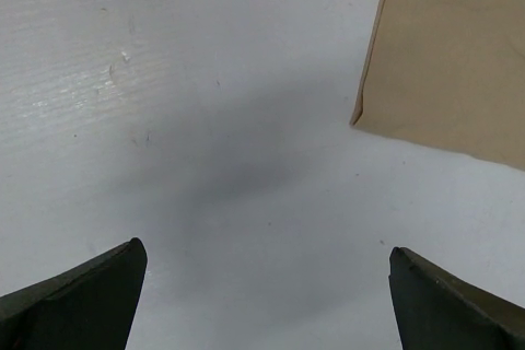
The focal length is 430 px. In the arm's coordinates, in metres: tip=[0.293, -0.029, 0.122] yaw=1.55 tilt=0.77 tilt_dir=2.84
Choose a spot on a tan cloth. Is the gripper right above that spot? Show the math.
Tan cloth: at (501, 56)
Going straight down, the gripper lands at: (224, 205)
Error right in the picture ~ 0.185 m
Error up in the picture ~ 0.097 m
Picture right, in the arm's axes = (cos(yaw), sin(yaw)) = (cos(1.55), sin(1.55)) = (0.021, 1.000)
Picture up, in the arm's axes = (-sin(yaw), cos(yaw)) = (-1.000, 0.021)
Move = error right * picture right + error up * picture up = 0.185 * (0.021, 1.000) + 0.097 * (-1.000, 0.021) = (-0.093, 0.187) m
Target = tip + move = (0.293, -0.029) + (-0.093, 0.187) = (0.200, 0.158) m
Distance to move = sqrt((-0.093)**2 + 0.187**2) = 0.209 m
Lined up (within 0.02 m)? 0.209 >= 0.02, so no
